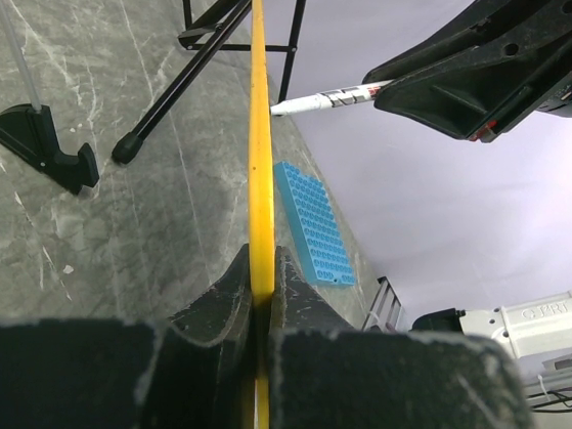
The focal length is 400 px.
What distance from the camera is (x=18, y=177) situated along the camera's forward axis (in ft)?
0.877

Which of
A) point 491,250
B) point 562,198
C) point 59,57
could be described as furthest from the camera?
point 491,250

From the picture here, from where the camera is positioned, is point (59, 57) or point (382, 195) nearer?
point (59, 57)

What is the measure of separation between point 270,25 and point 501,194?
0.562 m

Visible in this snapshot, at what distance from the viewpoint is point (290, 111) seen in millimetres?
224

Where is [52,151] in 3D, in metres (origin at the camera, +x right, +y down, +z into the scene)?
(-0.161, -0.044, 0.273)

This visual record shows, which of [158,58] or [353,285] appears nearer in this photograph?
[158,58]

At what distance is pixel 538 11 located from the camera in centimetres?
21.8

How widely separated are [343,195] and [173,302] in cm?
55.5

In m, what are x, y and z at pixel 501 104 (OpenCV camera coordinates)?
(0.137, -0.069, 0.250)

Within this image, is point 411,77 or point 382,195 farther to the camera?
point 382,195

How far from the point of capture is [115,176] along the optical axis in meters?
0.340

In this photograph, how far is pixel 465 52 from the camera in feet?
0.749

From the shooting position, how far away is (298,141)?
30.59 inches

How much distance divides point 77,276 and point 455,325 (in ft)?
1.456

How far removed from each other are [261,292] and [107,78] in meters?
0.366

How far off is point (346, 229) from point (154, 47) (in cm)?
48.1

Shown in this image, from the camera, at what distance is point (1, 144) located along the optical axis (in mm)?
267

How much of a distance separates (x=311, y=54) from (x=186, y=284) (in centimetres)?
59.6

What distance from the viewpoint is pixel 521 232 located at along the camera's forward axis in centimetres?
73.4

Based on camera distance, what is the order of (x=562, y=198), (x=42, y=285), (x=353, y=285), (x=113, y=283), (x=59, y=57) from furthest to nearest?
(x=562, y=198) > (x=353, y=285) > (x=59, y=57) > (x=113, y=283) > (x=42, y=285)

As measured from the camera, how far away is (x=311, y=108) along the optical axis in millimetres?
227

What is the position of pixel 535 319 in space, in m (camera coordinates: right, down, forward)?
(0.293, 0.124, 0.467)
